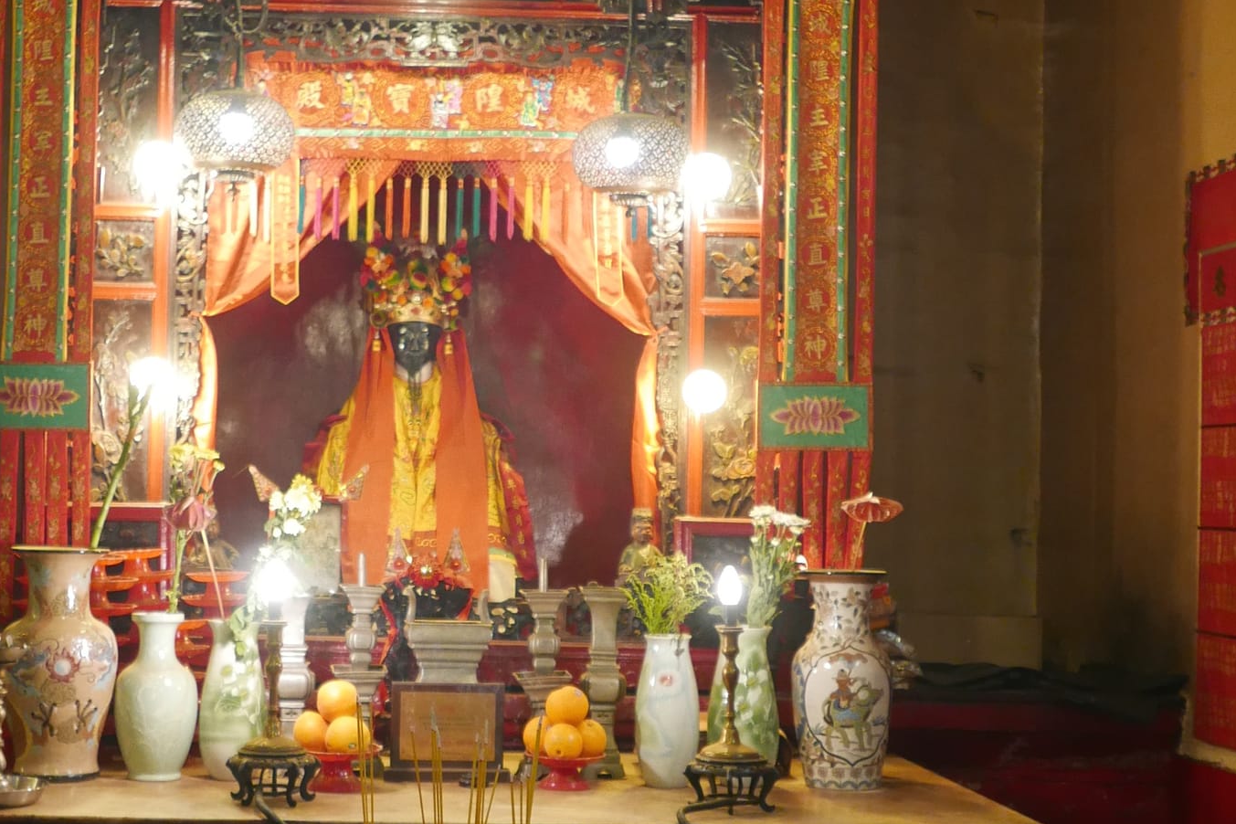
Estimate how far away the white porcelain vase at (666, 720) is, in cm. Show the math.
Edges: (667, 634), (666, 788)
True size ≈ 37.8 cm
Apparent size = √((667 − 666)² + (788 − 634)²) = 154 px
Focal length ≈ 1580 px
Depth = focal length × true size / apparent size = 1580 × 37.8 / 154 = 387.8 cm
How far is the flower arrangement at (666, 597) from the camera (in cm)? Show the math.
Edges: (621, 587), (711, 587)
True size ≈ 22.7 cm
Apparent size = 711 − 621 = 90 px
Depth = focal length × true size / apparent size = 1580 × 22.7 / 90 = 398.5 cm
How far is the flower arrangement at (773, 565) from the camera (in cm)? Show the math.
Edges: (780, 510), (763, 627)
True size ≈ 30.3 cm
Apparent size = √((780 − 763)² + (627 − 510)²) = 118 px
Depth = focal length × true size / apparent size = 1580 × 30.3 / 118 = 405.7 cm
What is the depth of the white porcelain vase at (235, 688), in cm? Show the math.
Edges: (232, 615), (214, 778)
True size ≈ 40.4 cm
Apparent size = √((232 − 214)² + (778 − 615)²) = 164 px
Depth = focal length × true size / apparent size = 1580 × 40.4 / 164 = 389.2 cm
